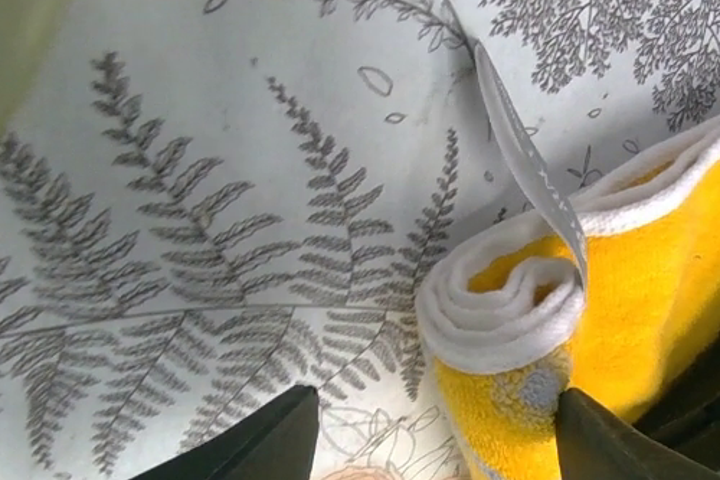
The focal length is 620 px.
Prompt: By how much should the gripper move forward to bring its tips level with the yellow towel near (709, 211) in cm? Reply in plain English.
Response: 5.6 cm.

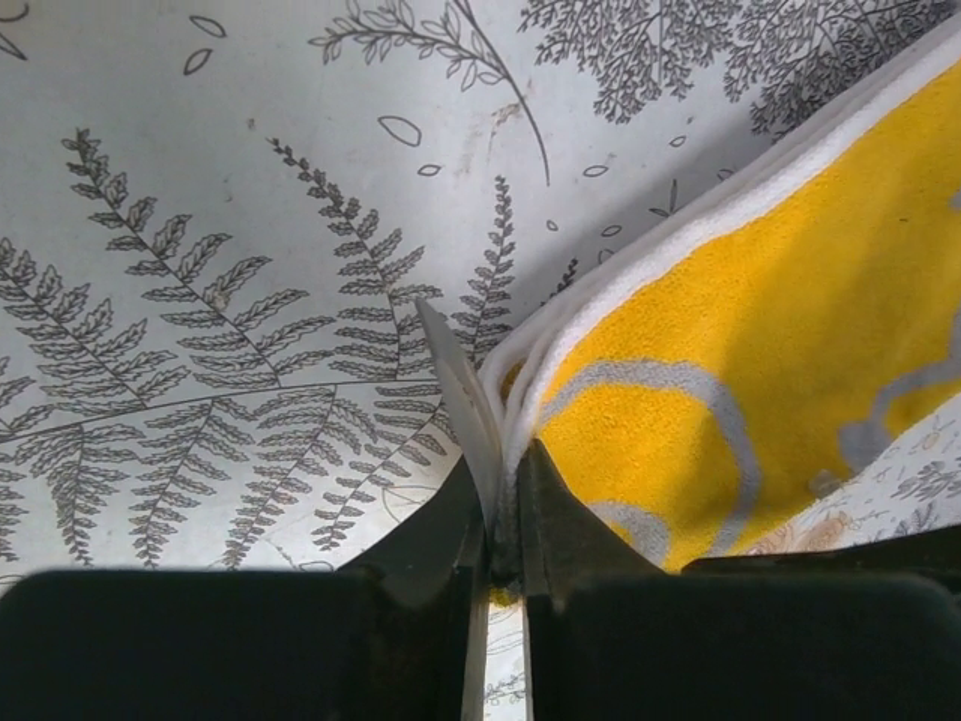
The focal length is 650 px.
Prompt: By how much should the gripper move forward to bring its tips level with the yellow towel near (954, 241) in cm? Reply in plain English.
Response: 6.5 cm.

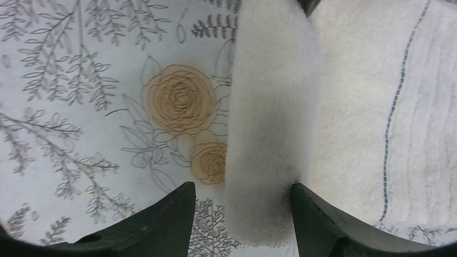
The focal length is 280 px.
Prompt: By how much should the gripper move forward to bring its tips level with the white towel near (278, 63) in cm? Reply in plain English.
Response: 4.2 cm.

